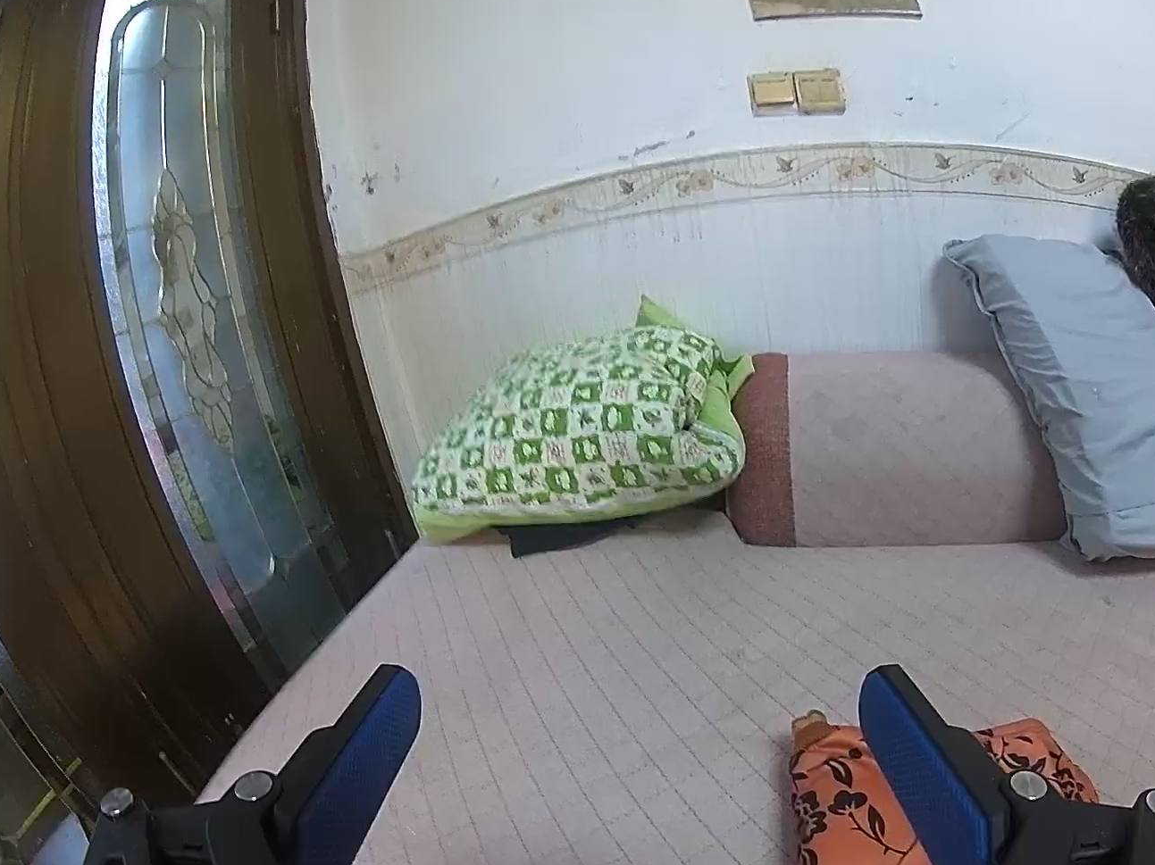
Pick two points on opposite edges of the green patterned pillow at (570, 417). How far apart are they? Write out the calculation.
Real size ≈ 49.6 cm
Endpoints: (435, 440), (735, 390)
Apparent size = sqrt((735 - 435)^2 + (440 - 390)^2) = 304 px
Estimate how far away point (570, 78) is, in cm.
84.5
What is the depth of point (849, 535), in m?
0.766
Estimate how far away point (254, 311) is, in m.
0.875
